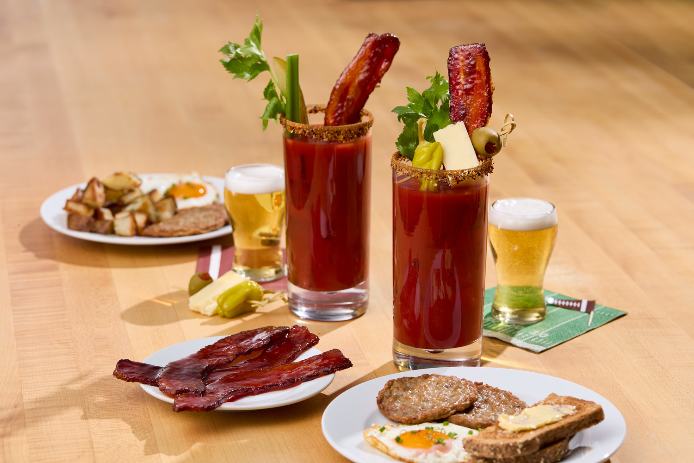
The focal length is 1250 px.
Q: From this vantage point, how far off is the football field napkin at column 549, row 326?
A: 1.104 m, roughly.
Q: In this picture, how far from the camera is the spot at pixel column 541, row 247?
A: Roughly 1.089 m from the viewpoint.
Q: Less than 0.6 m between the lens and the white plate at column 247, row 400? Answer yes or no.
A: no
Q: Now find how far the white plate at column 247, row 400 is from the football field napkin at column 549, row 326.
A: About 0.306 m, straight-line.
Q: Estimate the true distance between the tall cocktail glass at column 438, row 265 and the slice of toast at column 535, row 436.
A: My estimate is 0.186 m.
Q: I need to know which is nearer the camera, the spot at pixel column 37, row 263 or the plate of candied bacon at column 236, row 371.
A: That would be the plate of candied bacon at column 236, row 371.
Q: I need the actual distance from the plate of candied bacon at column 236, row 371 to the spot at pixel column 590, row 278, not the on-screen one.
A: roughly 0.400 m
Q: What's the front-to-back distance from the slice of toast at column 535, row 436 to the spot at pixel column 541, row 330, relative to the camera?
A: Around 0.254 m, I think.
